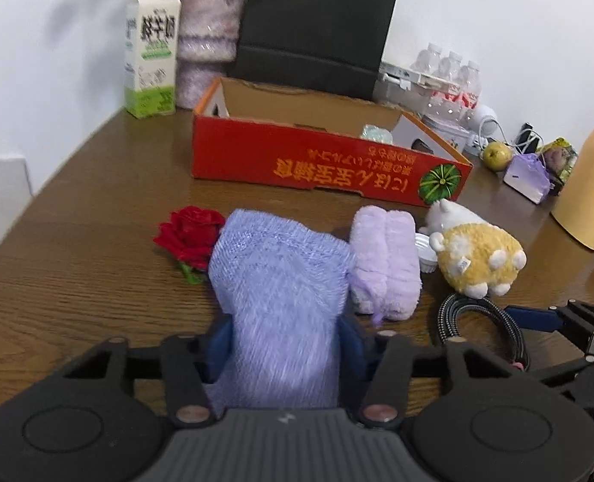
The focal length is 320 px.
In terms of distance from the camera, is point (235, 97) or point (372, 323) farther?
point (235, 97)

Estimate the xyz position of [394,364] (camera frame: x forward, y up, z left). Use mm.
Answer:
(83, -35, -28)

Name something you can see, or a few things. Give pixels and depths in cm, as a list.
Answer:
- lilac vase [209,39]: 43.8 cm
- blue-violet knitted pouch [282,282]: 15.6 cm
- wooden table [75,258]: 20.5 cm
- red cardboard box [324,163]: 32.7 cm
- black paper bag [316,25]: 46.2 cm
- red artificial rose [189,231]: 20.6 cm

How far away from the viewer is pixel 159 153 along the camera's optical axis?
36.3cm

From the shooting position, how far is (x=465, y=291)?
0.222 meters

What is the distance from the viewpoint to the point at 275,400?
0.383 ft

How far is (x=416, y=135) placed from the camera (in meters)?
0.473

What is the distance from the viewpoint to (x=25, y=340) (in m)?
0.140

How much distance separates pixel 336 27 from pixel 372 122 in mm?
184

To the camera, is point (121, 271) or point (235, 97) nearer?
point (121, 271)

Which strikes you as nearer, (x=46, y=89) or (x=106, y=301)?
(x=106, y=301)

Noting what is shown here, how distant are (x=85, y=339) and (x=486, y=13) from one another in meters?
0.941

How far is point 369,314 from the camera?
0.215 m

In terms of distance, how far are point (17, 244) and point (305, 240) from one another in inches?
9.64

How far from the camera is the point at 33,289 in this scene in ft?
0.560

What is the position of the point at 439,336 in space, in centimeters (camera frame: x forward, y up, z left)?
(20.7, -6.8, -10.3)

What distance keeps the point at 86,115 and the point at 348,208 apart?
0.634 m

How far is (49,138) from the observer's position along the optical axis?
0.577 m
